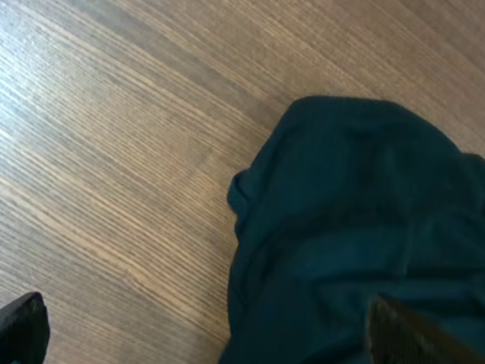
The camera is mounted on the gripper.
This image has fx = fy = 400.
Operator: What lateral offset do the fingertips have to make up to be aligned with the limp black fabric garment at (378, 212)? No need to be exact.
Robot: About 5 in right, I think.
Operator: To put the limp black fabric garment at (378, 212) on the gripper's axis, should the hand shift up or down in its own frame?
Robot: It's down.
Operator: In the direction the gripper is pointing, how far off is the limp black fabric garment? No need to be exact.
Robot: 7 in.
